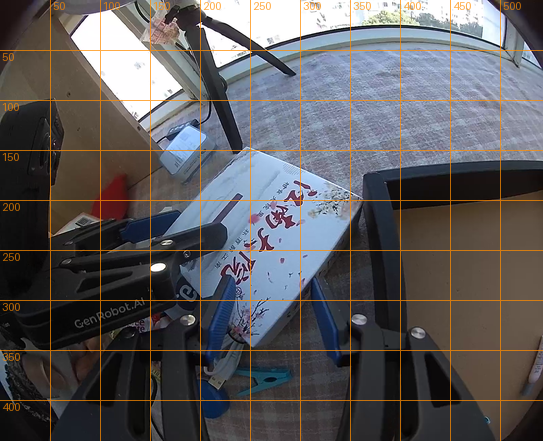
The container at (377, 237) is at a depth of 11.7 centimeters.
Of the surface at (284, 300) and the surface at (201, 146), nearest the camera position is the surface at (284, 300).
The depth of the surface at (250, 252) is 13.4 centimeters.
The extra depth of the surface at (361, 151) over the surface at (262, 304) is 6.4 centimeters.
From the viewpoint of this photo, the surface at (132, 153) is 25.3 centimeters away.
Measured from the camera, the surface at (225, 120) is 20.7 centimeters away.
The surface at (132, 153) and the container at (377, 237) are 33.1 centimeters apart.
